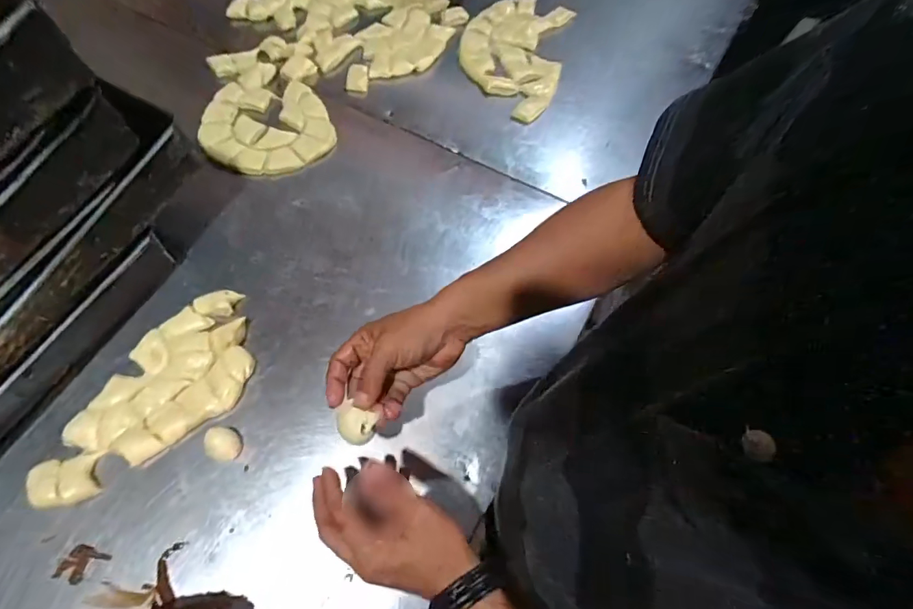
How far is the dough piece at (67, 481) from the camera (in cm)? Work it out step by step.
Edge pixels: (25, 489), (96, 476)
Real size ≈ 7.4 cm
Size in pixels = √((96 - 25)² + (489 - 476)²) = 72 px
Focal length ≈ 450 px
Distance from the camera = focal length × real size / size in pixels = 450 × 7.4 / 72 = 46.2 cm
